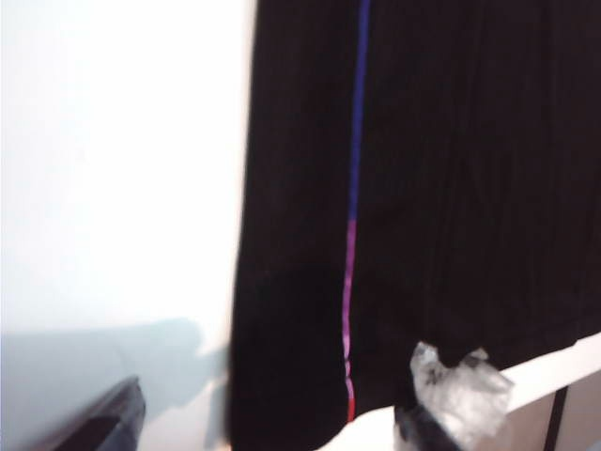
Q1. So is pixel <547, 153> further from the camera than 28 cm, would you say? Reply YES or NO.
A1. NO.

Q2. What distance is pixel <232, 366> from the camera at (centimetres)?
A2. 12.5 cm, roughly.

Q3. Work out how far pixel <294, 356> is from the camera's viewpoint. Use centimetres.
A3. About 13.6 cm from the camera.

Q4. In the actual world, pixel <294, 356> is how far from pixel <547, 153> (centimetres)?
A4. ~17.0 cm

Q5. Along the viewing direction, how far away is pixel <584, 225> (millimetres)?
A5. Maybe 263 mm.

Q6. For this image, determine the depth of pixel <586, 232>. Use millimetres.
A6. Roughly 267 mm.

